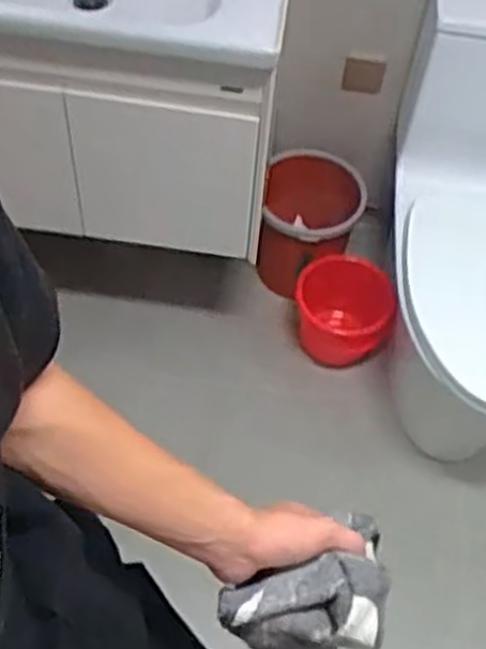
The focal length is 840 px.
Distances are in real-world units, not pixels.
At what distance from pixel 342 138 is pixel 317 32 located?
0.250 metres

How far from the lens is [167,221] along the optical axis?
1610mm

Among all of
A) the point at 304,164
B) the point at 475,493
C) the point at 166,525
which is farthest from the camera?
the point at 304,164

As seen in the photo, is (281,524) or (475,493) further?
(475,493)

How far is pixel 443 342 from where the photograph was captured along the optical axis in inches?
72.77

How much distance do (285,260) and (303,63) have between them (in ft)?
1.480

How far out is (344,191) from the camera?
1.996 metres

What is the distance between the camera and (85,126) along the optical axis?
142.5cm

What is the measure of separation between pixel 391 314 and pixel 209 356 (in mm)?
453

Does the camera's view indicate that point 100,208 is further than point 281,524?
Yes

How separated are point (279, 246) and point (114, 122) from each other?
589 mm

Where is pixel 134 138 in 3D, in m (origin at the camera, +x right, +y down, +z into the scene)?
(-0.186, -0.320, 1.448)

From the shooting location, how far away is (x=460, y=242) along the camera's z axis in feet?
5.907

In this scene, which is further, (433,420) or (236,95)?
(433,420)

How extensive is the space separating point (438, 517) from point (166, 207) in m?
0.859

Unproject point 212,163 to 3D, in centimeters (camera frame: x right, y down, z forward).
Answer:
(-5.4, -28.6, 148.3)

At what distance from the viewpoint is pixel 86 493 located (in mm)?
590

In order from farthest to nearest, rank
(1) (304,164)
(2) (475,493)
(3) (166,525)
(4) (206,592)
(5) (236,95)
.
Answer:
1. (1) (304,164)
2. (2) (475,493)
3. (4) (206,592)
4. (5) (236,95)
5. (3) (166,525)

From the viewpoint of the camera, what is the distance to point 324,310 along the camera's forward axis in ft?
6.273

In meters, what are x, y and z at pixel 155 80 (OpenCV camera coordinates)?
(-0.137, -0.385, 1.322)

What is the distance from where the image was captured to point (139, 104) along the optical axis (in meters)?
1.379

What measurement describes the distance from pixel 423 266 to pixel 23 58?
96.5cm

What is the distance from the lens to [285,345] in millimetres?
2013
